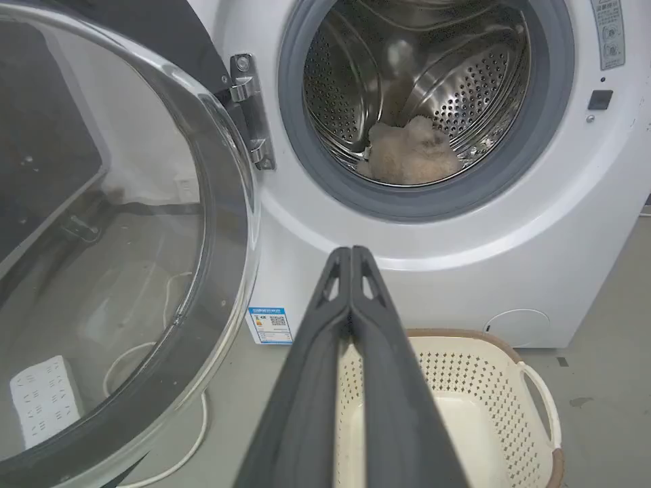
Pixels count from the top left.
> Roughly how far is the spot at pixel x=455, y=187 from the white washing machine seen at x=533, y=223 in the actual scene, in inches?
roughly 4.8 inches
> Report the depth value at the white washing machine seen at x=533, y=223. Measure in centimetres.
Depth: 44.5 centimetres.
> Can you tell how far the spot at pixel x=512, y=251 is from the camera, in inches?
18.3 inches from the camera.
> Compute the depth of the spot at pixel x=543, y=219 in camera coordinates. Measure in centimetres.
Looks like 43.7 centimetres.
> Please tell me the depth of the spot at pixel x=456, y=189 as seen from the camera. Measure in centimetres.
Close to 46.4 centimetres.
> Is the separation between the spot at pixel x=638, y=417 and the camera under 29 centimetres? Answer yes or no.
No.
